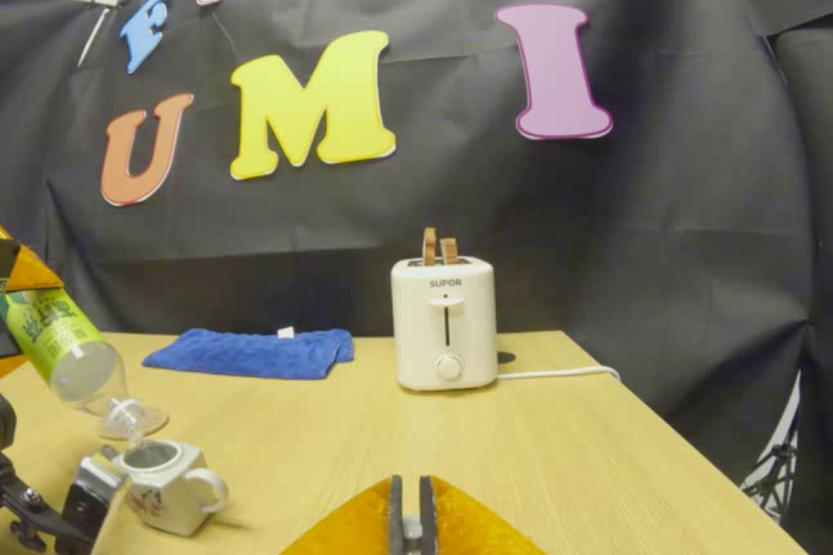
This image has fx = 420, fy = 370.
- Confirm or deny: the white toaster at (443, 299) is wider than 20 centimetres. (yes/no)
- no
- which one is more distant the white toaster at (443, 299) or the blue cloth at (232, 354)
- the blue cloth
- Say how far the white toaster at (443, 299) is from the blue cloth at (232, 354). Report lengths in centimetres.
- approx. 38.7 centimetres
